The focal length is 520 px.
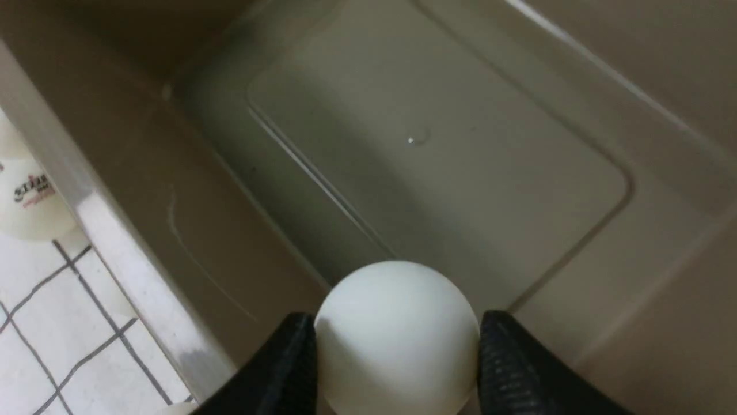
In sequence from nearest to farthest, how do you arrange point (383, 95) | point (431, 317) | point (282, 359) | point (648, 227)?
point (282, 359), point (431, 317), point (648, 227), point (383, 95)

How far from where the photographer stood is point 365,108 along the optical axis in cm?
27.4

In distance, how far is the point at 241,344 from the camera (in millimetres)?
160

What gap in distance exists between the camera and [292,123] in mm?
279

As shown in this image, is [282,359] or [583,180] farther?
[583,180]

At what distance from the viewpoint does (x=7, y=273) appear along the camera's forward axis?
0.285 metres

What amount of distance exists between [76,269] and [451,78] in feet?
0.730

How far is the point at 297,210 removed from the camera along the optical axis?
0.858ft

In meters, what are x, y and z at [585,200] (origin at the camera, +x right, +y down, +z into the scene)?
(0.093, -0.007, 0.238)

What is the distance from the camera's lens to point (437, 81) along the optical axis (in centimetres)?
27.2

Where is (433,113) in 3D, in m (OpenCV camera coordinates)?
(0.028, -0.053, 0.266)

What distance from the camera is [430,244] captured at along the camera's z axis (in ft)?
0.798

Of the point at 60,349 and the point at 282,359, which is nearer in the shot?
the point at 282,359

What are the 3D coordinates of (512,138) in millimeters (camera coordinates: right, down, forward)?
(65, -38, 254)

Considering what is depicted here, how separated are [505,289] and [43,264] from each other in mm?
243

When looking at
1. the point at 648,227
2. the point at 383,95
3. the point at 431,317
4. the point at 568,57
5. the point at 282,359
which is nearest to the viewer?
the point at 282,359

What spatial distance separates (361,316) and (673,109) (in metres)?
0.197

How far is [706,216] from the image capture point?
225 mm

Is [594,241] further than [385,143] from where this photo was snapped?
No

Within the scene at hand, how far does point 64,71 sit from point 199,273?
113mm

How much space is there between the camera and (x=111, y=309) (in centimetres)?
26.7

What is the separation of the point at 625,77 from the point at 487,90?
64 mm

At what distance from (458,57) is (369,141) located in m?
0.065
